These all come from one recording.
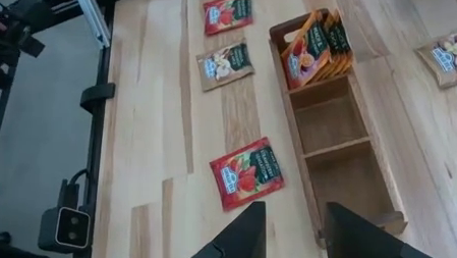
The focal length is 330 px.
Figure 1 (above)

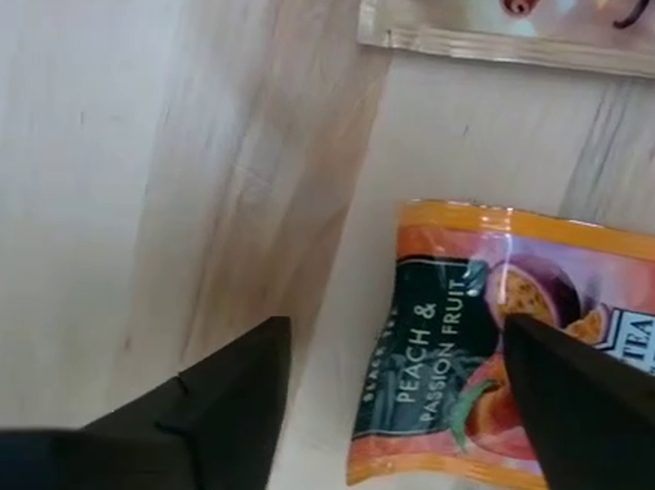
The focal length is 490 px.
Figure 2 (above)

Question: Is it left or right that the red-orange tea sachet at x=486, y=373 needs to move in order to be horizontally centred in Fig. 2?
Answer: left

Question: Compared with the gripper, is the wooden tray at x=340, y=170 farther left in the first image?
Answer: no

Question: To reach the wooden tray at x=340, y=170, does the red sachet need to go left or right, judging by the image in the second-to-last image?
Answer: right

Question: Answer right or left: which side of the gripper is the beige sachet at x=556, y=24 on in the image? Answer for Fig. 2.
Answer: right

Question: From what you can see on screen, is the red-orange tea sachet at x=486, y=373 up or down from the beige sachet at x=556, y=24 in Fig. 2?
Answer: down

